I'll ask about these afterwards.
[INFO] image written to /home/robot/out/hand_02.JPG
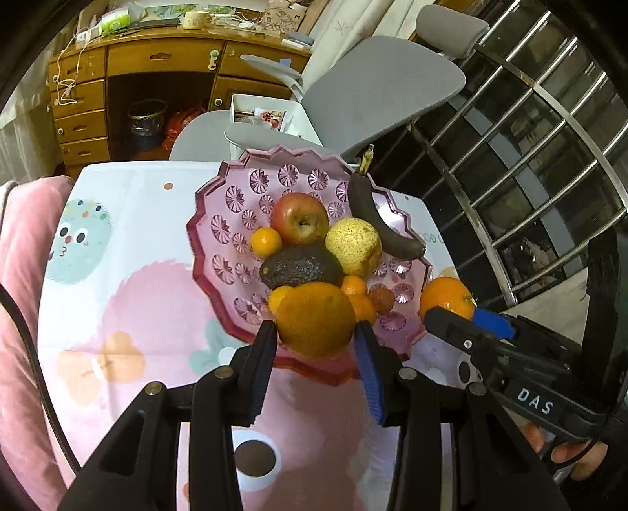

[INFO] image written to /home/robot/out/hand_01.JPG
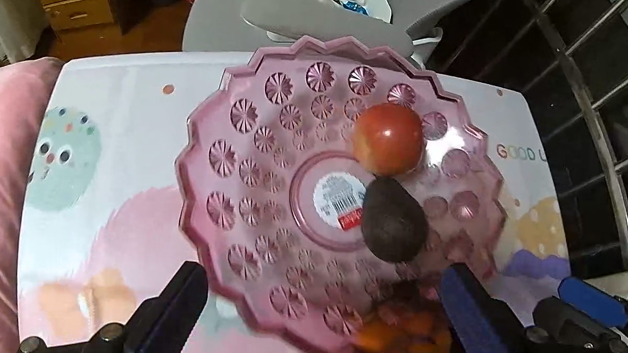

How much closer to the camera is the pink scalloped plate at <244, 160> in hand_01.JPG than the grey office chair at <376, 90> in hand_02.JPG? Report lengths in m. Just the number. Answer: 0.198
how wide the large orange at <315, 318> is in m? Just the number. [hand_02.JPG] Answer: 0.037
